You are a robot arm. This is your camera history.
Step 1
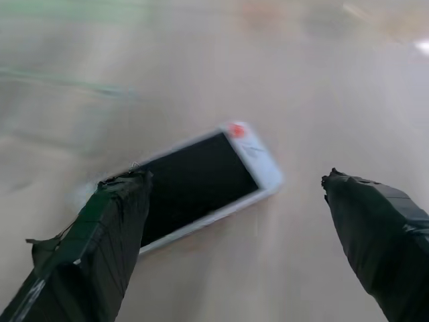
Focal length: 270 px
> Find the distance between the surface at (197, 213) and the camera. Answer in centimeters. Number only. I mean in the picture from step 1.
13.7
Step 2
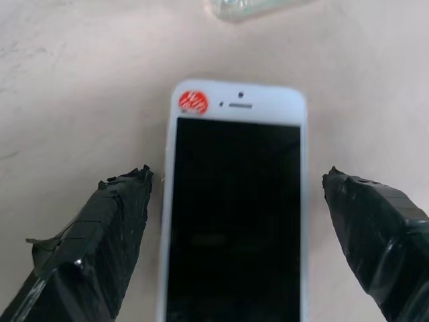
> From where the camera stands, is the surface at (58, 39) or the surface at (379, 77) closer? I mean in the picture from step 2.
surface at (58, 39)
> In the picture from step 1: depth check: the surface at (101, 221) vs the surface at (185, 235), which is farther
surface at (185, 235)
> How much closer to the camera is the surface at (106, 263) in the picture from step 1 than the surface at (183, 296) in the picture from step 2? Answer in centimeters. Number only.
2.5
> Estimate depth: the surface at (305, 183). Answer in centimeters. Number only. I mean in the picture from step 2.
10.1
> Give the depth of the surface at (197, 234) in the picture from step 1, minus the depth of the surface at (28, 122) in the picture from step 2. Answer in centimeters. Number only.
3.1
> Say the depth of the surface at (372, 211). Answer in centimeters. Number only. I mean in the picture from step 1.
7.1
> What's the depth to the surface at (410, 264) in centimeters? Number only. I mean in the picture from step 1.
5.9
